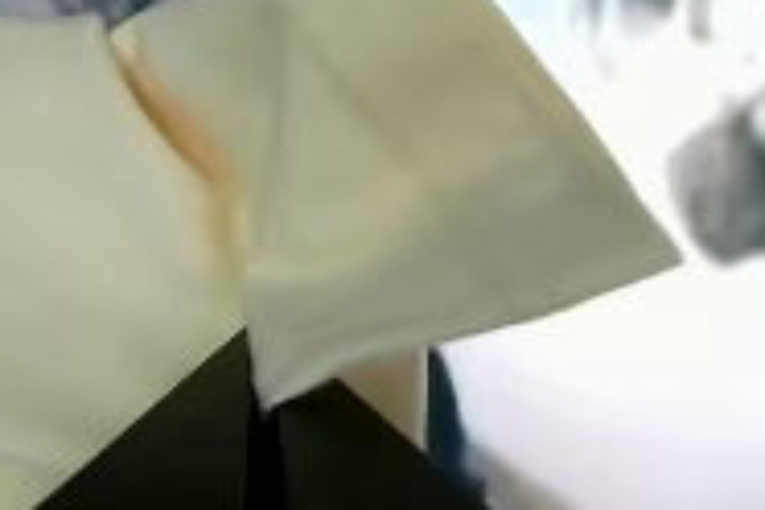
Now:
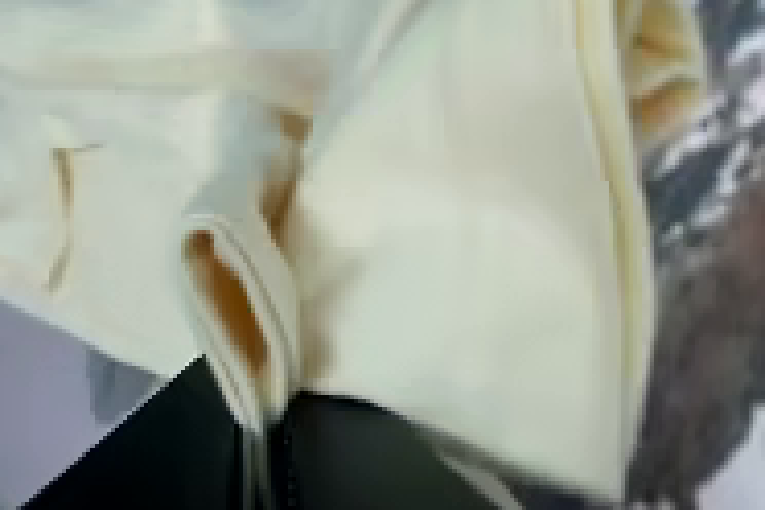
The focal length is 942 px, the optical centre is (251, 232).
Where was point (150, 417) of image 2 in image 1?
on the gripper
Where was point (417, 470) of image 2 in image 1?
on the gripper
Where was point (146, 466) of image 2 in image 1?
on the gripper
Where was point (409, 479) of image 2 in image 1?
on the gripper
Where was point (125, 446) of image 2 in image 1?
on the gripper
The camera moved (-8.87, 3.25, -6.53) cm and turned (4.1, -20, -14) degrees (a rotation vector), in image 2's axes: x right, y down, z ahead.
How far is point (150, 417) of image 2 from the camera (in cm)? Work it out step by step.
In image 1: it moves with the camera, so can't triangulate
Depth ≈ 15.3 cm
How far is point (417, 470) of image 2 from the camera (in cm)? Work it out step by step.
In image 1: it moves with the camera, so can't triangulate
Depth ≈ 14.1 cm
